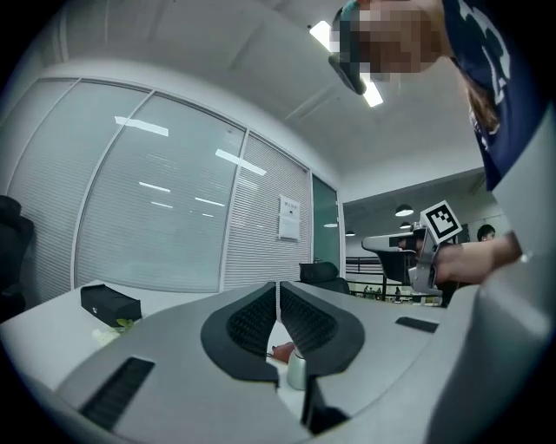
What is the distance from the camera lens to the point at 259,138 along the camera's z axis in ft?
4.436

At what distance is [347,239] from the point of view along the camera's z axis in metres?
4.308

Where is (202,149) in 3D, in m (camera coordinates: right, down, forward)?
(-0.622, -0.594, 0.937)

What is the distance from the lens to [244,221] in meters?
1.106

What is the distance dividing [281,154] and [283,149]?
0.075 metres

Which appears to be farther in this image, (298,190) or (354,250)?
(354,250)

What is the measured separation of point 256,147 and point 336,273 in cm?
145.5

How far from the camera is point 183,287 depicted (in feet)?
2.350

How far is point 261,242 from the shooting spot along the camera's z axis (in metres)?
1.186

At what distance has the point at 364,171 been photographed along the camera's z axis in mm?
2306

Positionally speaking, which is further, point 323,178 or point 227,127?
point 323,178

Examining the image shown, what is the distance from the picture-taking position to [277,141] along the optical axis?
1.553m

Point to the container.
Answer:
(296, 372)

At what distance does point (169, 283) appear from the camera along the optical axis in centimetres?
66.3

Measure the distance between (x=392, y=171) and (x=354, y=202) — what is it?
955mm

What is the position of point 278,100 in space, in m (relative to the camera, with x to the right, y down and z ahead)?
(0.021, -2.017, 1.743)

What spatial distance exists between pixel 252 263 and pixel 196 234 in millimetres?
509

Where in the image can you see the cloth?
(280, 350)

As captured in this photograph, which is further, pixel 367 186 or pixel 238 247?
pixel 367 186
